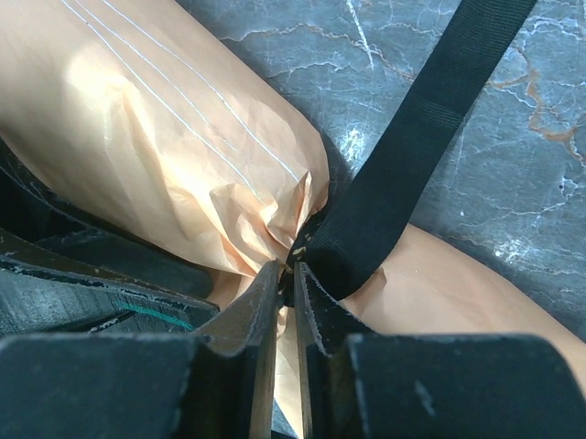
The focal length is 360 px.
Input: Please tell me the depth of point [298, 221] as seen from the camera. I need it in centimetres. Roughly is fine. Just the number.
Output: 15
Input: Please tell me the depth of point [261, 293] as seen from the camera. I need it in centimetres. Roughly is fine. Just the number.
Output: 11
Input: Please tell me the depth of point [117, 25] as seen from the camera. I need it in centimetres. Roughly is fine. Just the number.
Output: 13
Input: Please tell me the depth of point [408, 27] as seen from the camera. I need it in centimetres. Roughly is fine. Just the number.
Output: 15
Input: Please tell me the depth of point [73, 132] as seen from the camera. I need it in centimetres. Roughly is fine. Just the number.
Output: 14
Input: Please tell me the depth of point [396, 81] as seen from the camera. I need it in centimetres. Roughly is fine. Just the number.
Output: 16
